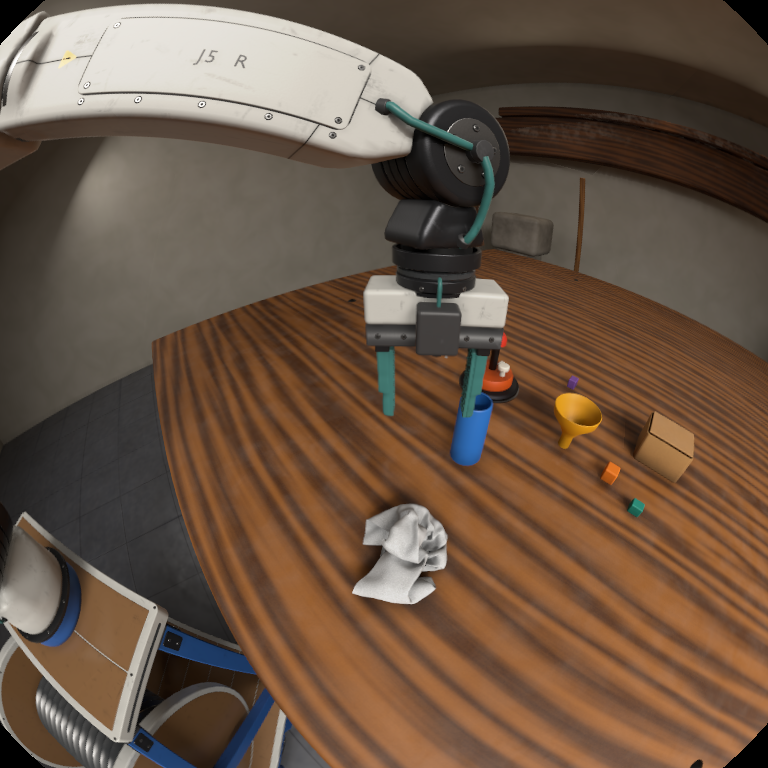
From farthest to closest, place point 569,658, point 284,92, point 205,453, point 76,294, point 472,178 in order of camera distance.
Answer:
point 76,294, point 205,453, point 569,658, point 472,178, point 284,92

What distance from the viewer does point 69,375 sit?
187.9cm

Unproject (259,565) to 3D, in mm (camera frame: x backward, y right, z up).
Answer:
(-379, -185, -270)

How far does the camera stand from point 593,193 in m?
2.075

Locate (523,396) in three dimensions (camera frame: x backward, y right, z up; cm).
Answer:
(-69.9, 33.9, -3.0)

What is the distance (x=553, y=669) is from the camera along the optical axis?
229mm

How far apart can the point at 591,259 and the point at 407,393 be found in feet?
9.563

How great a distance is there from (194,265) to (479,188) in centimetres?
311.3

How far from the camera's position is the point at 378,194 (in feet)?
11.122

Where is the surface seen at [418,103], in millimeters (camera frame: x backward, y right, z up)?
(-127, 20, 164)

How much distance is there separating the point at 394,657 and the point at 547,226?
2.897 meters

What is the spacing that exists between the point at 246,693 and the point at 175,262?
313.1 cm

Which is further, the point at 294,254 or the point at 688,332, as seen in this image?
the point at 294,254

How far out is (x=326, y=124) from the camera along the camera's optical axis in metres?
0.118

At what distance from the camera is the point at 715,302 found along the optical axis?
1.521 meters

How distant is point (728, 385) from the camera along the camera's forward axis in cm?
69.1

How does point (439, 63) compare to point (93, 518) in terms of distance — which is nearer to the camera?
point (93, 518)

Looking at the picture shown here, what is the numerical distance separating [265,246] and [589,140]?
3274mm

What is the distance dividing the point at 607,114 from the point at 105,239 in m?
4.363

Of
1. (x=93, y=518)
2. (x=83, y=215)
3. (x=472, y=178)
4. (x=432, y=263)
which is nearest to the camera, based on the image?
(x=472, y=178)

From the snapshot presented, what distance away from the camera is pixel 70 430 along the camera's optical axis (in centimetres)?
166.4

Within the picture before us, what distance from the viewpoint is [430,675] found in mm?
252

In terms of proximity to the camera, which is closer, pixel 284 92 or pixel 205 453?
pixel 284 92
